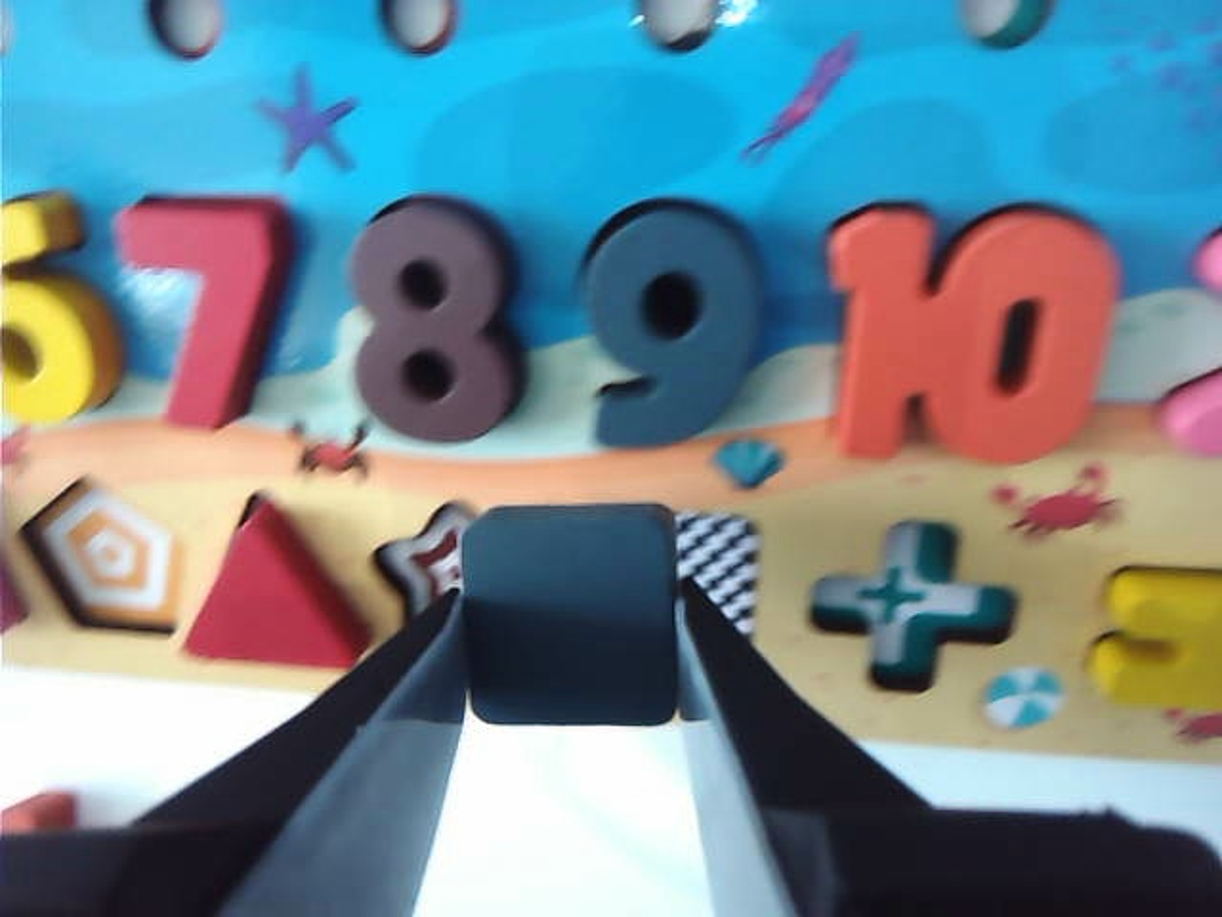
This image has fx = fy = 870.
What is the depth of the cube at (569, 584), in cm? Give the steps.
True span ≈ 3.2 cm
Opposite edges: (569, 507), (569, 725)
Span in the image = 725 - 507 = 218 px
Depth = focal length × true span / span in the image = 870 × 3.2 / 218 = 12.8 cm
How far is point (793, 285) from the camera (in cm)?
13.6
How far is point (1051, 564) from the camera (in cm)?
15.2
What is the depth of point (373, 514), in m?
0.170
